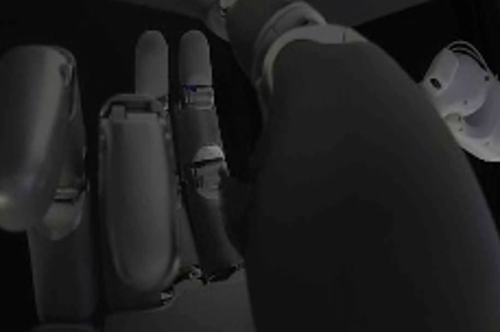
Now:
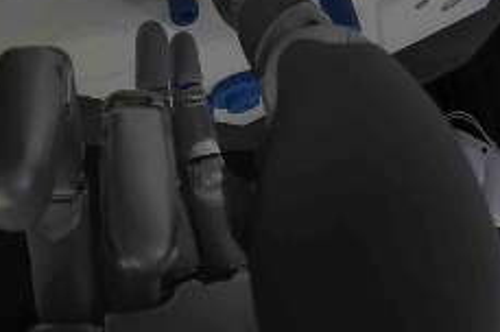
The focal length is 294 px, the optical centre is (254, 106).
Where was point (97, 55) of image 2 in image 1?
out of view
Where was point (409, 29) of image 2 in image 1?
out of view
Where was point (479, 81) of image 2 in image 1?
out of view
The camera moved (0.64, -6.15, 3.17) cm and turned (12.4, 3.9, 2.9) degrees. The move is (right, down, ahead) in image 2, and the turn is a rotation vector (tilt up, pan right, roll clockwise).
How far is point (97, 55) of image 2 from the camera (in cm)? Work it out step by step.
In image 1: out of view, so can't triangulate
Depth ≈ 17.0 cm
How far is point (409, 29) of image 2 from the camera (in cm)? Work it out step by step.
In image 1: out of view, so can't triangulate
Depth ≈ 28.6 cm
